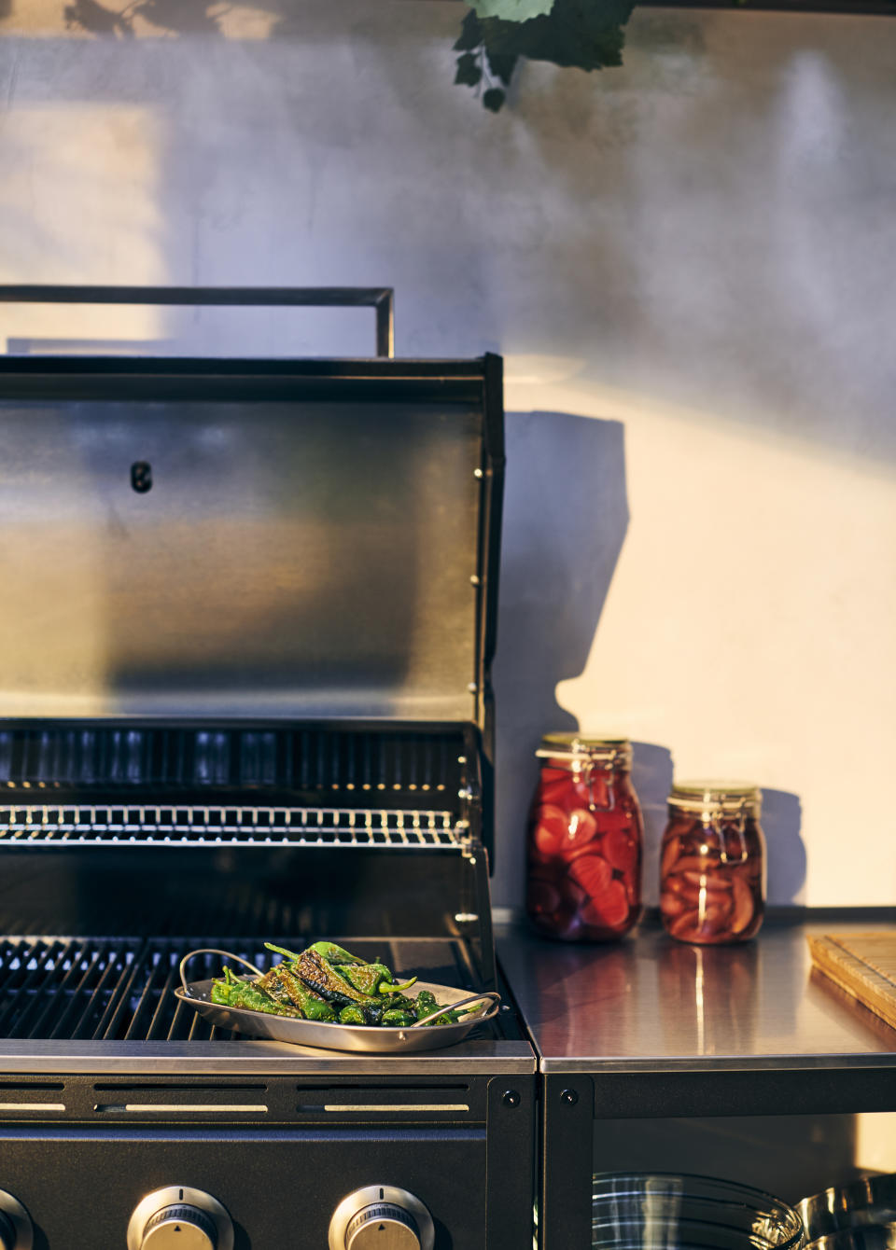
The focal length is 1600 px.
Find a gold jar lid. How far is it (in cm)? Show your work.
Location: (587, 749)
Endpoints: (540, 745), (631, 753)
Span in the image = √((631 − 540)² + (753 − 745)²) = 91 px
Actual span ≈ 9.1 cm
Depth = focal length × actual span / span in the image = 1600 × 9.1 / 91 = 160.0 cm
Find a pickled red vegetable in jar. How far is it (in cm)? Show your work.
Location: (583, 839)
Endpoints: (583, 939), (586, 739)
Span in the image = √((586 − 583)² + (939 − 739)²) = 200 px
Actual span ≈ 20.0 cm
Depth = focal length × actual span / span in the image = 1600 × 20.0 / 200 = 160.0 cm
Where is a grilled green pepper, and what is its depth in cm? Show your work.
Location: (250, 996)
Endpoints: (213, 984), (301, 1014)
Span in the image = √((301 − 213)² + (1014 − 984)²) = 93 px
Actual span ≈ 7.6 cm
Depth = focal length × actual span / span in the image = 1600 × 7.6 / 93 = 130.8 cm
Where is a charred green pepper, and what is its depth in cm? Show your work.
Location: (373, 978)
Endpoints: (337, 970), (414, 984)
Span in the image = √((414 − 337)² + (984 − 970)²) = 78 px
Actual span ≈ 6.5 cm
Depth = focal length × actual span / span in the image = 1600 × 6.5 / 78 = 133.3 cm
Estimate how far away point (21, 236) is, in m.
1.696
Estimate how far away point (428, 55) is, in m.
1.720
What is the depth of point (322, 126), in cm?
171.5
